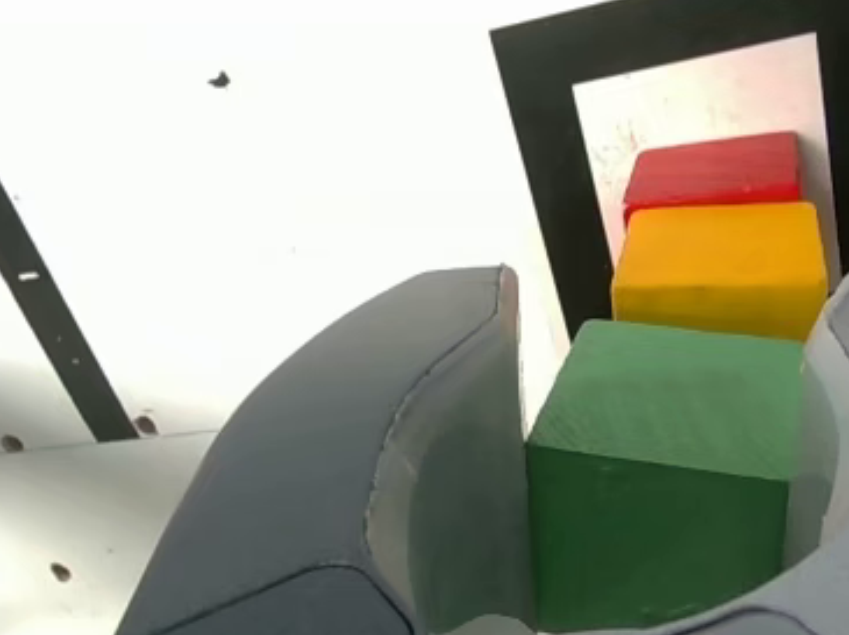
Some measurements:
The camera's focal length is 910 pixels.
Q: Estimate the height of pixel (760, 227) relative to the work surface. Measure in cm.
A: 5.6 centimeters
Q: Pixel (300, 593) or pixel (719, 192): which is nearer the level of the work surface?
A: pixel (719, 192)
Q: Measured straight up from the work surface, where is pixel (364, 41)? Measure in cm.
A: 0.0 centimeters
